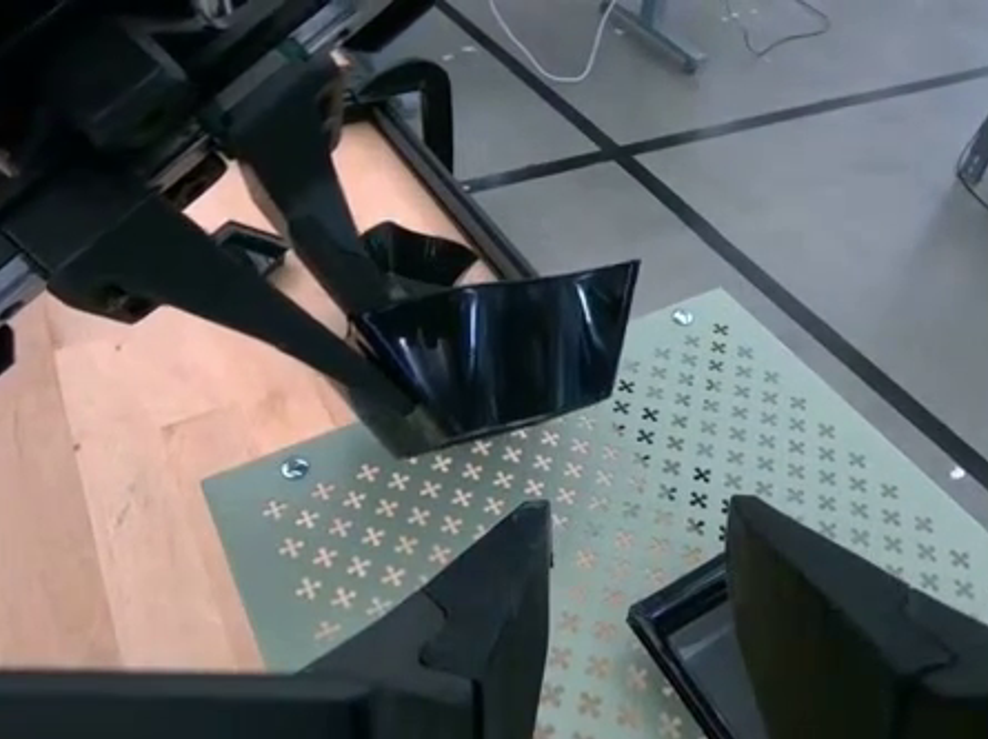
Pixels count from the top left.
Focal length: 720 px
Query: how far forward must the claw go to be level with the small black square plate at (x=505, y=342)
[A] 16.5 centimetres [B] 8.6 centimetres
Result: [B] 8.6 centimetres
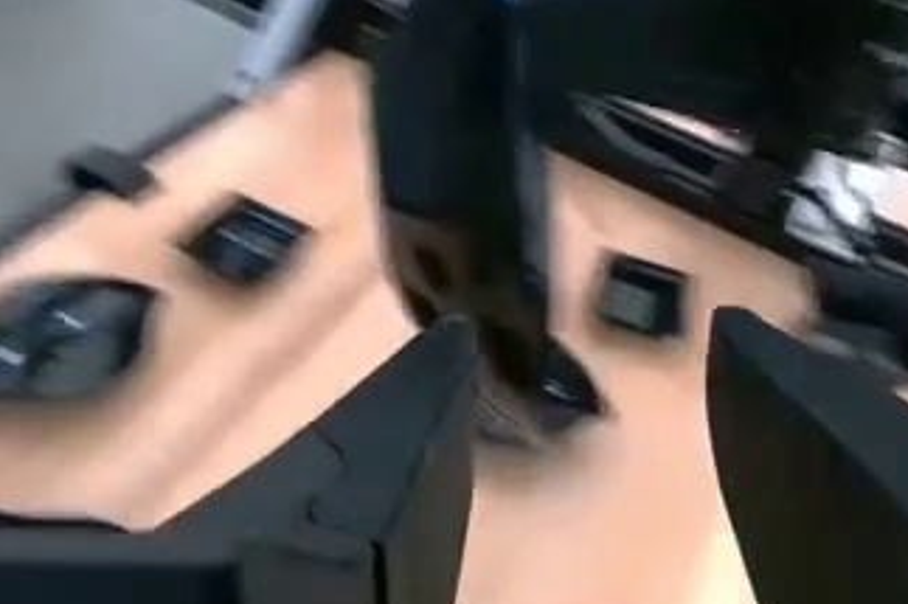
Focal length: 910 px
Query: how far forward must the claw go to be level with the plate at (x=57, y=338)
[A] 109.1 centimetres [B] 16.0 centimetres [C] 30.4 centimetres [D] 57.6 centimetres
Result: [C] 30.4 centimetres
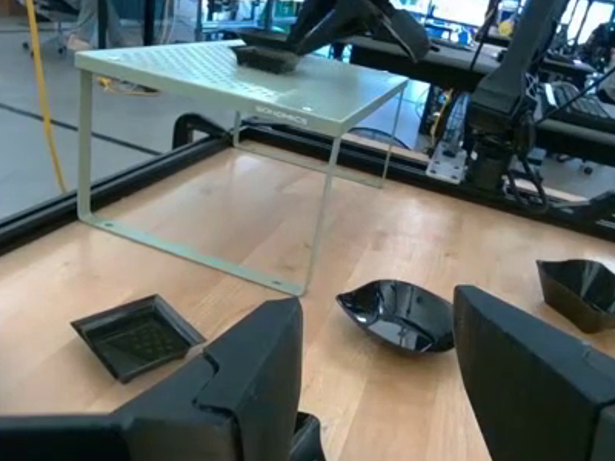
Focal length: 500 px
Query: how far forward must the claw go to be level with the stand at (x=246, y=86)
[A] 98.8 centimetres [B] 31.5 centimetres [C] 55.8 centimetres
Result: [B] 31.5 centimetres
